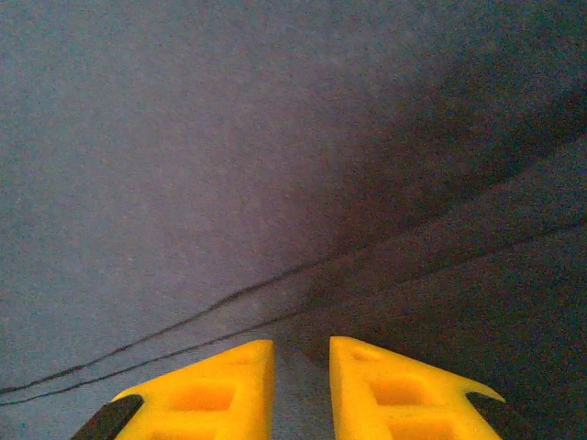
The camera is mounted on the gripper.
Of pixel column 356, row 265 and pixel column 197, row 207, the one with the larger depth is pixel column 197, row 207.
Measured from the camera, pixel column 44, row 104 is 0.174 metres away.
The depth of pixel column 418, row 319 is 0.090 metres.
